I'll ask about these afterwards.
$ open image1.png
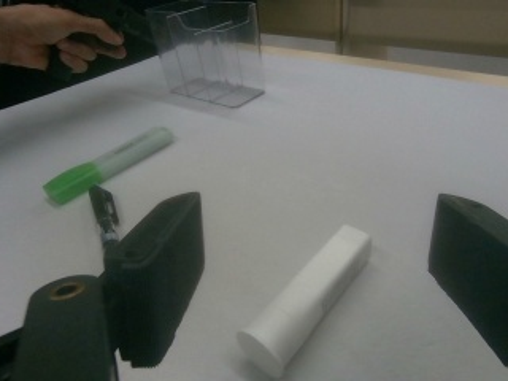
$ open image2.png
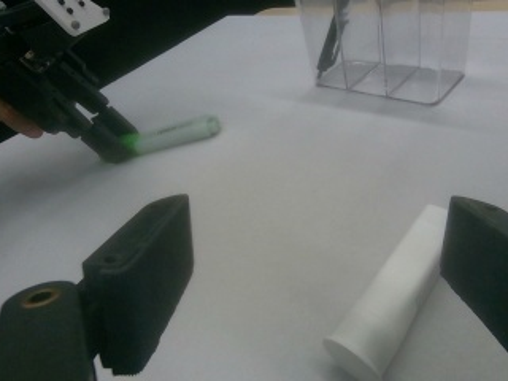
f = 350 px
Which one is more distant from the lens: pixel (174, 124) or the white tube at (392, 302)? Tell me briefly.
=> The farther one is pixel (174, 124).
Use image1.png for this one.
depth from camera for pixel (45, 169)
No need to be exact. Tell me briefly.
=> Approximately 35 centimeters.
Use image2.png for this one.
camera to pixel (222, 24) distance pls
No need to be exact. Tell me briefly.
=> Roughly 60 centimeters.
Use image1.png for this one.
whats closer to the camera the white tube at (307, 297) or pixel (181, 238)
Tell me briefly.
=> Pixel (181, 238), I think.
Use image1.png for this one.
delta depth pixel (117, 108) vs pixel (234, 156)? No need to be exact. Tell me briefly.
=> Pixel (117, 108) is 13 centimeters farther back.
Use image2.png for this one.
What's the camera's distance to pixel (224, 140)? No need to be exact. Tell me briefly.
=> The depth is 32 centimeters.
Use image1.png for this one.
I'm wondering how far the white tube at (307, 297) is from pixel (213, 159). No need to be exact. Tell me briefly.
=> ~19 centimeters
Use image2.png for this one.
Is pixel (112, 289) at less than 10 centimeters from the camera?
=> yes
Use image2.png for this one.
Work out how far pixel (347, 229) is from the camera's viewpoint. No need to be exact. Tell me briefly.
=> Estimated at 20 centimeters.
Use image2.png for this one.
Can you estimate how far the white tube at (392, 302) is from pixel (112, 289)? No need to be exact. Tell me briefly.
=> Approximately 11 centimeters.
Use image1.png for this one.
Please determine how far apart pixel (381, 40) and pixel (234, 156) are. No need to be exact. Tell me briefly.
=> Looks like 166 centimeters.
